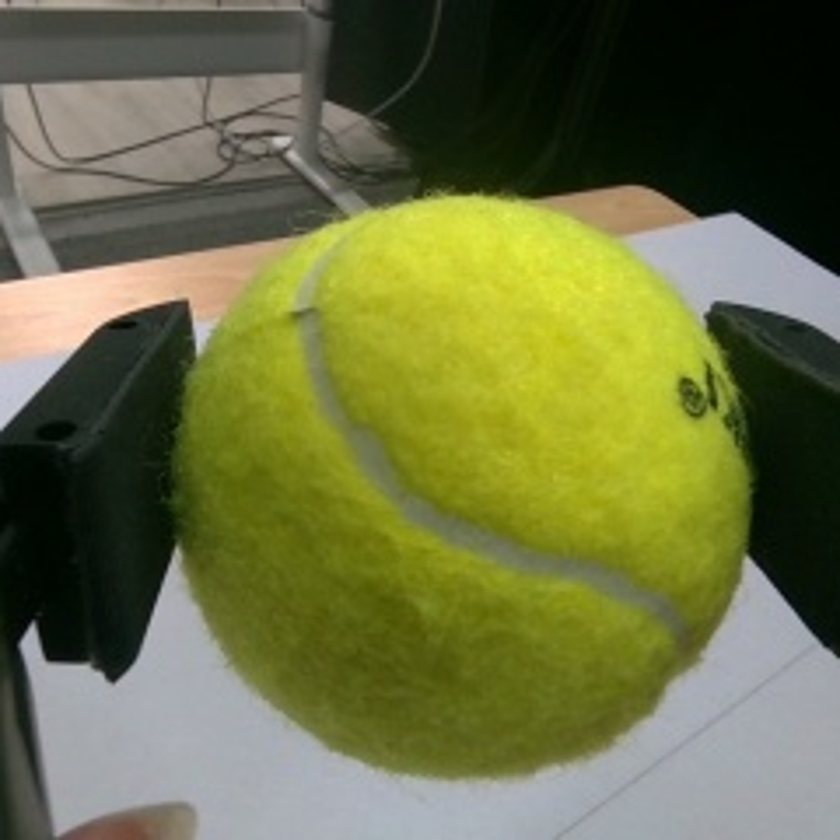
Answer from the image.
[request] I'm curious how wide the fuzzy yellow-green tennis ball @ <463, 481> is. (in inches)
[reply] roughly 2.2 in
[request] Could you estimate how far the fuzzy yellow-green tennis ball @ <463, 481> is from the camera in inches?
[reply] 2.3 in or so.
